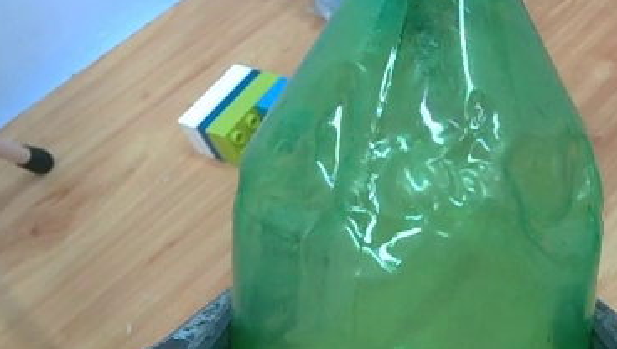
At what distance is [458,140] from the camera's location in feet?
0.316

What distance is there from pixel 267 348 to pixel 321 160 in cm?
2.8

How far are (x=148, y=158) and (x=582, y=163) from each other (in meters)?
0.489

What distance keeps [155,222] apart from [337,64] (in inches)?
16.75

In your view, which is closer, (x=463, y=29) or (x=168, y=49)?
(x=463, y=29)

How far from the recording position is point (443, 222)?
94 millimetres

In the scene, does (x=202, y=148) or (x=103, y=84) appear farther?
(x=103, y=84)

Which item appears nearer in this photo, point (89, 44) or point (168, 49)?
point (168, 49)

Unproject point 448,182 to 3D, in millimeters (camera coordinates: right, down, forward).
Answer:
(19, 1, 95)

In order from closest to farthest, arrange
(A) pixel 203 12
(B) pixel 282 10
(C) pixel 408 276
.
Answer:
(C) pixel 408 276
(B) pixel 282 10
(A) pixel 203 12

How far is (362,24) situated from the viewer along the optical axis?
10.6cm

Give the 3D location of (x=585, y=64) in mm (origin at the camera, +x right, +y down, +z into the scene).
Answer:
(187, -75, 473)

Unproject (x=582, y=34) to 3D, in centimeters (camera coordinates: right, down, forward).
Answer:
(19.4, -9.9, 49.6)

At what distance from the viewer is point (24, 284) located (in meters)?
0.517

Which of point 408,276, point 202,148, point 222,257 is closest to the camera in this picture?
point 408,276

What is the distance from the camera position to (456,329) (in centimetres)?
9.4

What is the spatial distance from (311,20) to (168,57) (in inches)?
5.12

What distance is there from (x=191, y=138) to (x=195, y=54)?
13.7 centimetres

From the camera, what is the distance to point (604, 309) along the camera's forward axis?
12.0cm

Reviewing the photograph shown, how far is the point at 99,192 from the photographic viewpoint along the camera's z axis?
1.832 ft

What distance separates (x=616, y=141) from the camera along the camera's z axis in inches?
16.42

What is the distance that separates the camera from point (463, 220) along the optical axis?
0.094m
